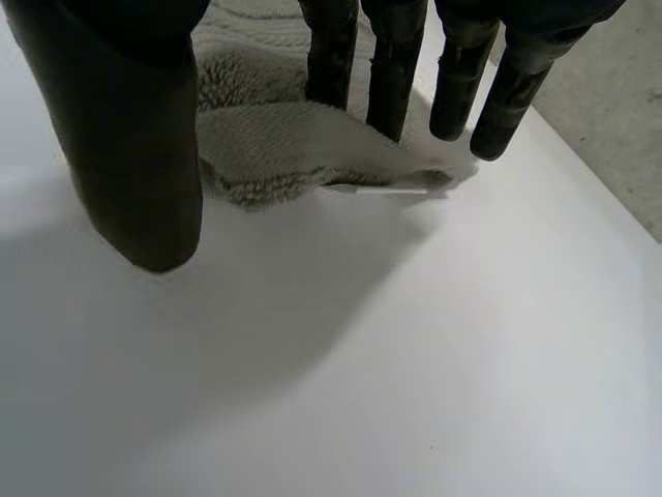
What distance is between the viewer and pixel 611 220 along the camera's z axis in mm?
464

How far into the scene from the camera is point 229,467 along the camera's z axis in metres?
0.129

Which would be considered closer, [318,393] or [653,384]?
[318,393]

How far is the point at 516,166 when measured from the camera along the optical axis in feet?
1.167

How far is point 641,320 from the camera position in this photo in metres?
0.326

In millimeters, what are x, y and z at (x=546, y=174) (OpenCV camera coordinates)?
(221, -71, 409)

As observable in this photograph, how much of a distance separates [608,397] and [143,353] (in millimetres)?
265

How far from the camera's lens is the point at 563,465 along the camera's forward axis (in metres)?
0.204

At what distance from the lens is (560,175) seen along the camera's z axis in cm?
44.0

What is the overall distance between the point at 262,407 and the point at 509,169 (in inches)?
11.32

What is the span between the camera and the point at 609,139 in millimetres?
554

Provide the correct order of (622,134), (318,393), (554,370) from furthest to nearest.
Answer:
(622,134)
(554,370)
(318,393)

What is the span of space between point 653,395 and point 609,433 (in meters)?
0.074

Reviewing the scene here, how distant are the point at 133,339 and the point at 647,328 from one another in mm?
374

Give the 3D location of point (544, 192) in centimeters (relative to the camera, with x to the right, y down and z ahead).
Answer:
(19.5, -4.8, 36.4)

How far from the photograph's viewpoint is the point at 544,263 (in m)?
0.279

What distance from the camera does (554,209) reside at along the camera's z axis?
347 mm

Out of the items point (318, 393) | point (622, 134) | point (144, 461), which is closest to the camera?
point (144, 461)

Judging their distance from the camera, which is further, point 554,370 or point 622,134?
point 622,134

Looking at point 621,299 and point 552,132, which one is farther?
point 552,132

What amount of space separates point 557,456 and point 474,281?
0.096 m

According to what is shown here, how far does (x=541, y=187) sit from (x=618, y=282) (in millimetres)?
101

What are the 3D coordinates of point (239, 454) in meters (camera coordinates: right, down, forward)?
(-0.029, 0.068, 0.133)
